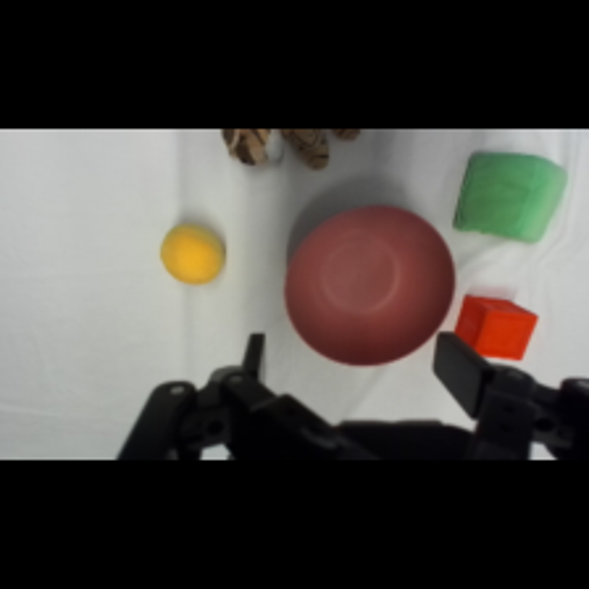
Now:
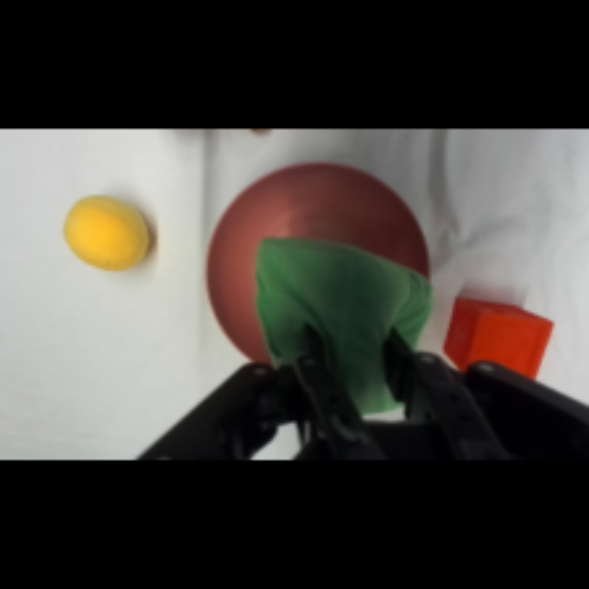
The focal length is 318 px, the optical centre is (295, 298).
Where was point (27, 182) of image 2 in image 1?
[108, 207]
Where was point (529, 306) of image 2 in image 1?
[518, 300]
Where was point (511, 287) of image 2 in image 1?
[505, 287]
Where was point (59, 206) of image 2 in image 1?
[138, 227]
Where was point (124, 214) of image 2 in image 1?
[210, 239]
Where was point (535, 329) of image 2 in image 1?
[524, 321]
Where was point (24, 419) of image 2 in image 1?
[105, 405]
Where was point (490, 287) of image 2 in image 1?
[490, 287]
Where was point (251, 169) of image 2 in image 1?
[307, 197]
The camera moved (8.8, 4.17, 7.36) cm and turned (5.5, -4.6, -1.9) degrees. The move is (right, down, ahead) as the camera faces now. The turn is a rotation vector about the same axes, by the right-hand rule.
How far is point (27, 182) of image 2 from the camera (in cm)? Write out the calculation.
Match in image 1: (108, 207)
Lens distortion: small
Corrected for the turn = (108, 207) rotated by (-5.5, 4.6, 1.9) degrees = (147, 237)
Parallax in x = 147 - 27 = 120 px
Pixels from centre = 147 - 295 = -148 px
Depth = (focal length * move right - pixels from centre * move ahead) / parallax = (318 * 8.8 - (-148) * 7.36) / 120 = (2798.4 - (-1089.28)) / 120 = 3887.68 / 120 = 32.4 cm
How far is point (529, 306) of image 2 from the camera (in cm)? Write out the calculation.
Match in image 1: (518, 300)
Lens distortion: small
Corrected for the turn = (518, 300) rotated by (-5.5, 4.6, 1.9) degrees = (559, 340)
Parallax in y = 340 - 306 = 34 px
Pixels from centre = 340 - 298 = 42 px
Depth = (focal length * move down - pixels from centre * move ahead) / parallax = (318 * 4.17 - 42 * 7.36) / 34 = (1326.06 - 309.12) / 34 = 1016.94 / 34 = 29.9 cm
